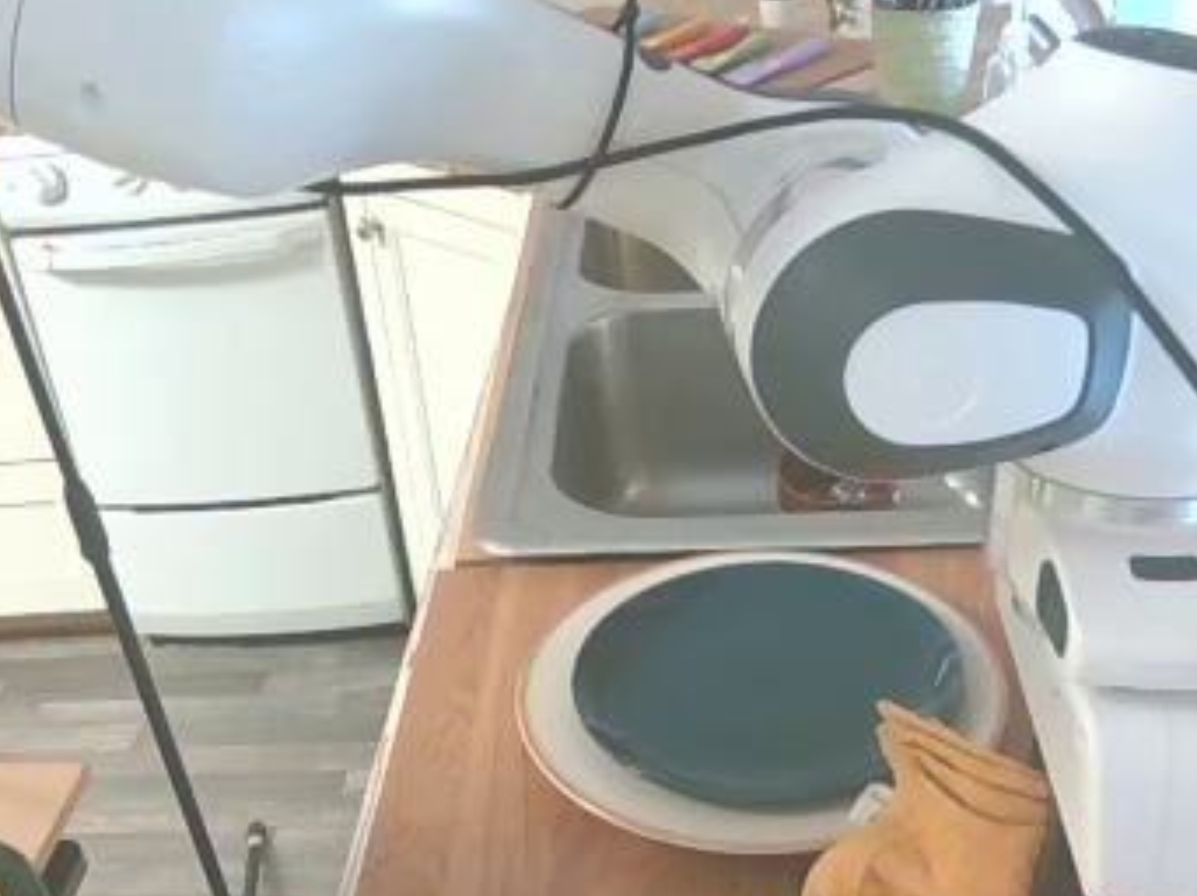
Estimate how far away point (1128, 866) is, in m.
0.420
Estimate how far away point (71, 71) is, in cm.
34.9
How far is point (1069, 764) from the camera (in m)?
0.464
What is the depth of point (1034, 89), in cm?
39.6
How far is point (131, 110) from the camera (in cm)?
35.6
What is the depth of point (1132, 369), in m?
0.402
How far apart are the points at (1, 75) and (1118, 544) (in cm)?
35.3
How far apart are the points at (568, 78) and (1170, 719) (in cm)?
28.3
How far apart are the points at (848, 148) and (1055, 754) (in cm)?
22.5
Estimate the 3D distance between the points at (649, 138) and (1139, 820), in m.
0.277
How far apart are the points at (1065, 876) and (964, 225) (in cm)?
28.1
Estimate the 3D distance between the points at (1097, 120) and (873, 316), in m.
0.083
